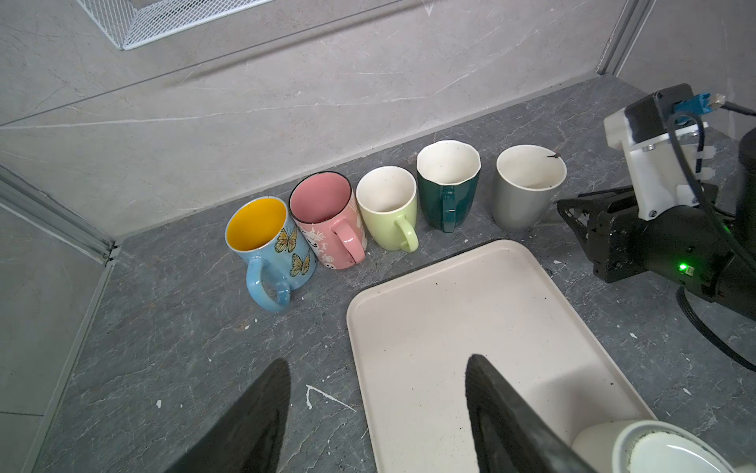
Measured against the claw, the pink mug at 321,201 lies left.
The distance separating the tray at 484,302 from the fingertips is 29.3 cm.
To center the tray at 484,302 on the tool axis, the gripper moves 14.1 cm right and 15.4 cm down.
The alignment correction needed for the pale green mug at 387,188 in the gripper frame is 1.5 cm right and 4.3 cm down.
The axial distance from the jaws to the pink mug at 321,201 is 29.9 cm.
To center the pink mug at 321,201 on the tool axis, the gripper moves 8.2 cm left and 5.6 cm down.
